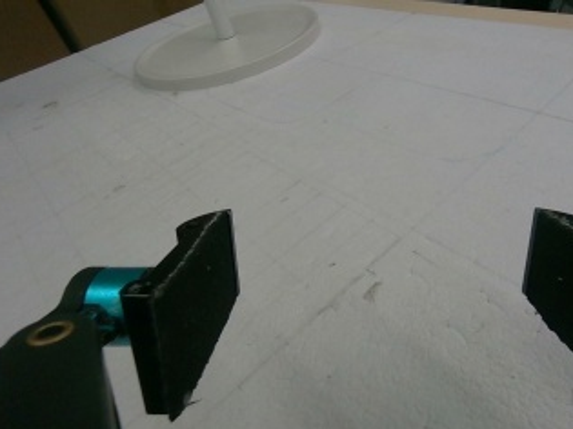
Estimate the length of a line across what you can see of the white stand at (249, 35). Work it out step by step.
Real size: about 20.6 cm
Endpoints: (141, 57), (316, 22)
Size in the image = sqrt((316 - 141)^2 + (57 - 22)^2) = 178 px
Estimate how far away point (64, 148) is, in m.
0.334
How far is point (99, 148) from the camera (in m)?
0.321
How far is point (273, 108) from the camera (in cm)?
31.5
